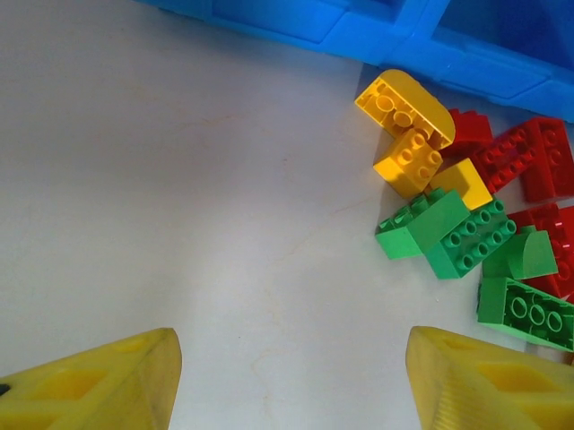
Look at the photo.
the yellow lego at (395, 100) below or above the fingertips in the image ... Above
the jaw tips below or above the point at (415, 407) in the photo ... Above
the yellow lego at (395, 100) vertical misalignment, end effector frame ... Up: 4.1 cm
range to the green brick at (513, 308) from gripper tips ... 20.5 cm
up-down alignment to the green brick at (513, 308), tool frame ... Down: 8.5 cm
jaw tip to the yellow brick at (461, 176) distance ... 18.3 cm
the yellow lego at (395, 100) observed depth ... 22.3 cm
